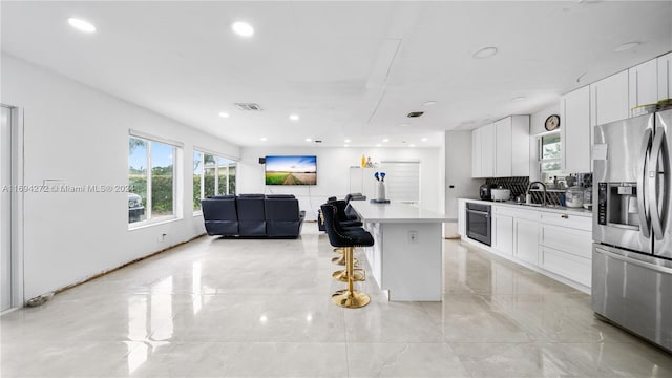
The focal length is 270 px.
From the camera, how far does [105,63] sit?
2.74 m

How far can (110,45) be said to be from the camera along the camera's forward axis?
239 centimetres

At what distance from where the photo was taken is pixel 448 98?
3.84 meters

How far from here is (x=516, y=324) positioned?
2344 mm

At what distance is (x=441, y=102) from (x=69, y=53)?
4.31 meters

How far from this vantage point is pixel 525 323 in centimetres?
236

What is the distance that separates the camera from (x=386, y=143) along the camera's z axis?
25.7 ft

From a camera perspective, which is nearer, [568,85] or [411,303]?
[411,303]

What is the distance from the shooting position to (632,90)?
2.75 metres

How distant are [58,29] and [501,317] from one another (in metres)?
4.43

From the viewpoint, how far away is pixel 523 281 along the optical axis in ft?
11.2

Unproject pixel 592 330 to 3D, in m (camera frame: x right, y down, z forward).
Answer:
(2.14, 1.17, 2.26)

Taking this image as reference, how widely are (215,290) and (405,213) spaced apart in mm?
2297

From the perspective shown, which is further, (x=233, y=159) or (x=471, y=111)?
(x=233, y=159)

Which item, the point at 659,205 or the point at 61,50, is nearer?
the point at 659,205

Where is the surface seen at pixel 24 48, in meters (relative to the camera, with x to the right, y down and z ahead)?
(-2.79, -1.26, 2.44)

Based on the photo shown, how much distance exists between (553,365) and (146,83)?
471 cm

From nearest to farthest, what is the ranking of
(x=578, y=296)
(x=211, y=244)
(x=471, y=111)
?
(x=578, y=296)
(x=471, y=111)
(x=211, y=244)

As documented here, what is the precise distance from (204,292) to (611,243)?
3912 mm

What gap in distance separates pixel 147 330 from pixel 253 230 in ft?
11.6

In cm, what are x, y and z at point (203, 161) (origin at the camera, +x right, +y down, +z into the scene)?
(-325, -68, 665)

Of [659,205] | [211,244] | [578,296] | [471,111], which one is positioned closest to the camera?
[659,205]

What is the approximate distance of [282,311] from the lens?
2.58 meters
